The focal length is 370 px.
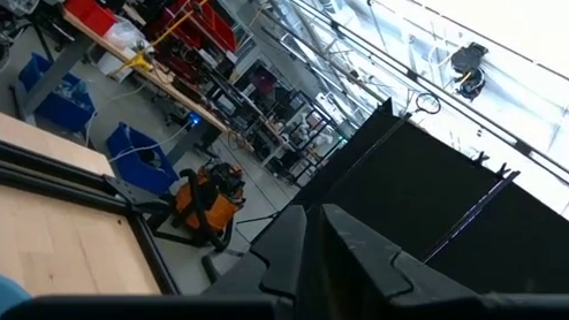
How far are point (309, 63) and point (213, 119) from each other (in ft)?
8.721

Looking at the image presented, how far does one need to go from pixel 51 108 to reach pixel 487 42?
3855 millimetres

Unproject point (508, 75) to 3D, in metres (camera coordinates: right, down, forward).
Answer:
(2.253, -0.854, 3.753)

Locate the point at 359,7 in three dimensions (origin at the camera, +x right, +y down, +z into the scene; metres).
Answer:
(0.974, -1.981, 4.790)

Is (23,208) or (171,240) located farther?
(171,240)

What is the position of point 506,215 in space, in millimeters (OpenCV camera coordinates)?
(1101, 277, 1864)

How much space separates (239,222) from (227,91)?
151.2cm

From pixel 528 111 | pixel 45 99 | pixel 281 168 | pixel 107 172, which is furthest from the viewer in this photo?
pixel 281 168

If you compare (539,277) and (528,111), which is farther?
(528,111)

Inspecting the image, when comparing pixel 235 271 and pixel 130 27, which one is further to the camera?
pixel 130 27

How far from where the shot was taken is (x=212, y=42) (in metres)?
3.818

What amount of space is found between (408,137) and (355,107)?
2626 mm

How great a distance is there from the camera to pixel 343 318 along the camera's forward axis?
0.083 m

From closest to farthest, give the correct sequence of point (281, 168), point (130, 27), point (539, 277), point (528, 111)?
point (539, 277) → point (130, 27) → point (528, 111) → point (281, 168)

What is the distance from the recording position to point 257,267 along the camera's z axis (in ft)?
0.220

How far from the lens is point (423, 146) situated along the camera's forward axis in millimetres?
2349

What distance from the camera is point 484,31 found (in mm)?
3682

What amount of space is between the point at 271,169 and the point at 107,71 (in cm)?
230.2

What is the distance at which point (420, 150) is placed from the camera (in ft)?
7.652

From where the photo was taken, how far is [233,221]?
3.099 meters

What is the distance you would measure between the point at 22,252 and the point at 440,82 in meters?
4.515

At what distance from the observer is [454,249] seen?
1867 millimetres

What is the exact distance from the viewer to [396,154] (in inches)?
94.32
